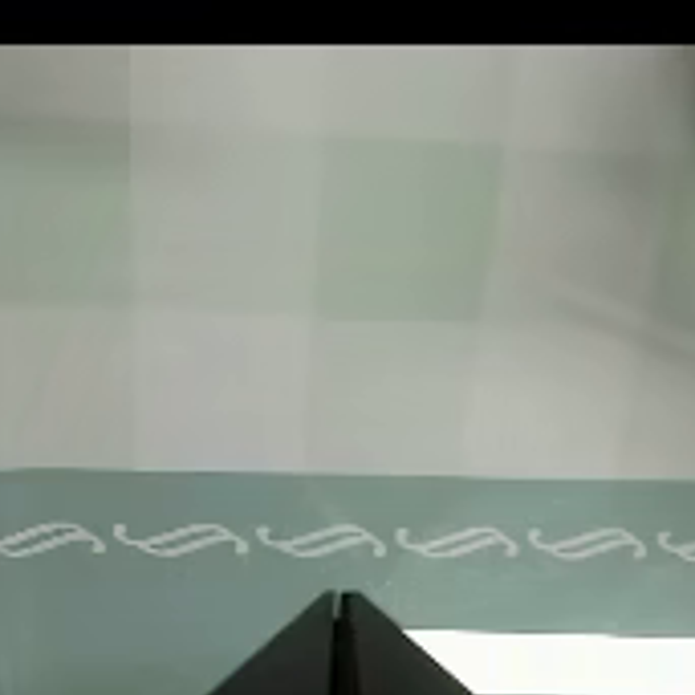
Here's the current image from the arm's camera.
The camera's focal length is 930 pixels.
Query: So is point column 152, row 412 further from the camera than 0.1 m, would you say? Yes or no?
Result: Yes.
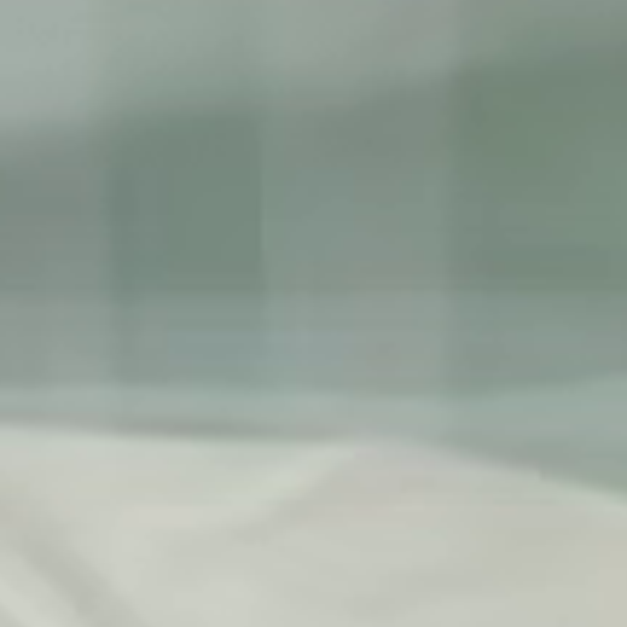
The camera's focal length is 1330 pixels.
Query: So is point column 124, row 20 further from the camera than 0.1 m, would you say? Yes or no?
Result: Yes.
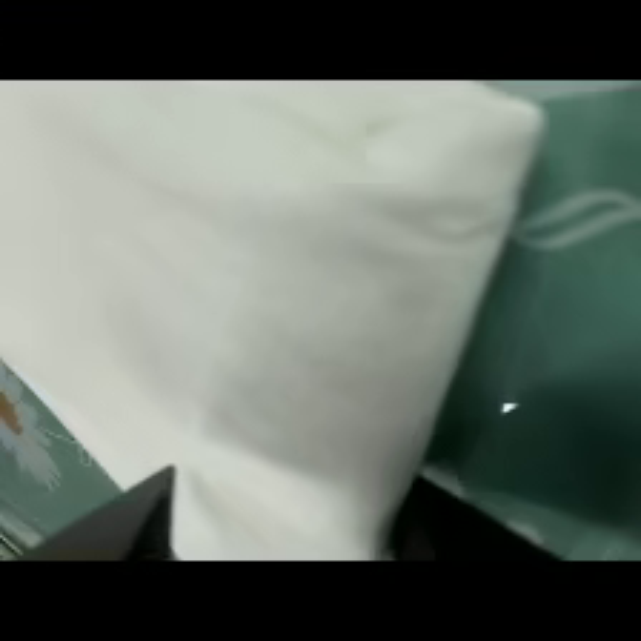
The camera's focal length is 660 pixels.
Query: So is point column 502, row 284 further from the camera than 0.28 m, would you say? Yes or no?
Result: No.
